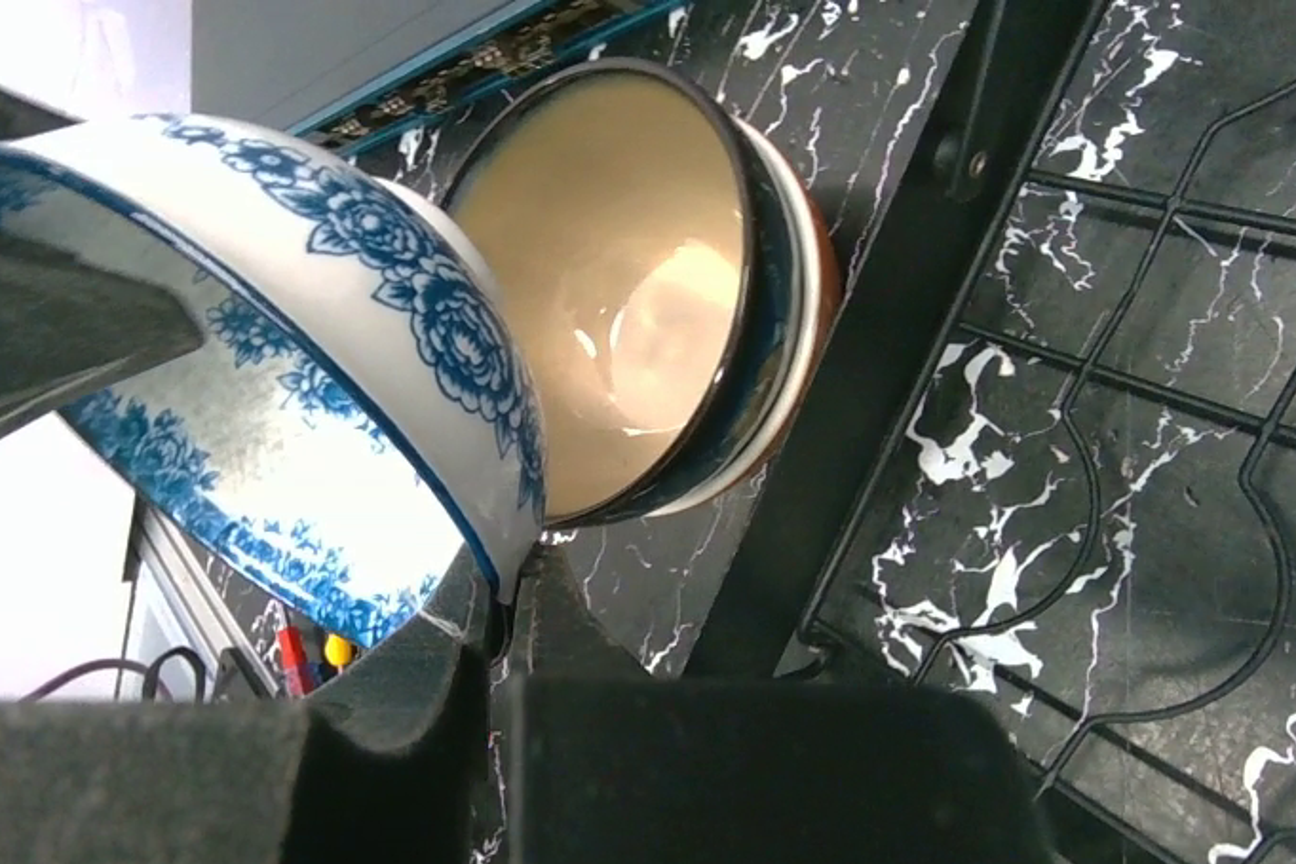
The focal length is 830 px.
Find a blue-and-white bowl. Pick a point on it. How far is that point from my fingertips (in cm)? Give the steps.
Where the fingertips would meet: at (510, 562), depth ≈ 14.9 cm
Blue-and-white bowl: at (325, 441), depth ≈ 18.4 cm
Forward = object depth − fingertip depth = 18.4 − 14.9 = 3.5 cm
Right of the fingertips ≈ -4.3 cm
Down from the fingertips ≈ -2.3 cm
Straight-line distance = √(forward² + right² + down²) = √(3.5² + (-4.3)² + (-2.3)²) = 6.0 cm
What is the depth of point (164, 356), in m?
0.149
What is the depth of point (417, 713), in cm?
7.4
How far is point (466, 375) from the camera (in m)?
0.115
